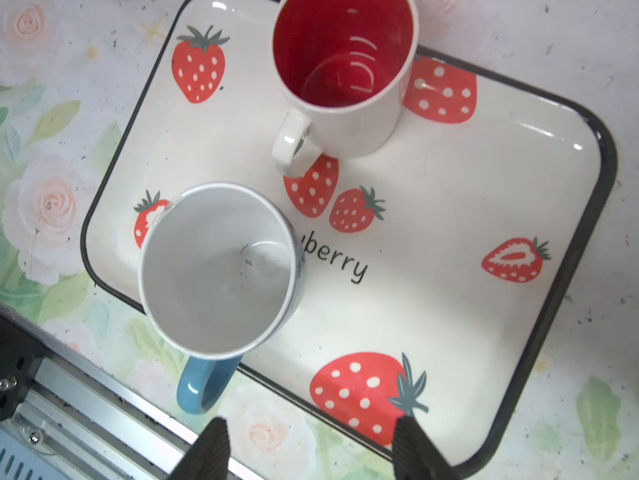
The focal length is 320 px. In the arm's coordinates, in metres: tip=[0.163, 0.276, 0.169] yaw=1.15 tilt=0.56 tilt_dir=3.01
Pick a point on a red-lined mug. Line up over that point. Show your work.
Red-lined mug: pixel (347, 23)
Where the gripper would land: (342, 334)
Offset right in the image ≈ 0.008 m
Offset up in the image ≈ 0.205 m
Image right, in the arm's axes = (cos(yaw), sin(yaw)) = (cos(1.15), sin(1.15)) = (0.408, 0.913)
Image up, in the arm's axes = (-sin(yaw), cos(yaw)) = (-0.913, 0.408)
Move = offset right × image right + offset up × image up = 0.008 × (0.408, 0.913) + 0.205 × (-0.913, 0.408) = (-0.184, 0.091) m
Target = tip + move = (0.163, 0.276) + (-0.184, 0.091) = (-0.021, 0.367) m
Length of the move = √((-0.184)² + 0.091²) = 0.205 m
Lined up before the move (within 0.02 m)? 0.205 ≥ 0.02, so no
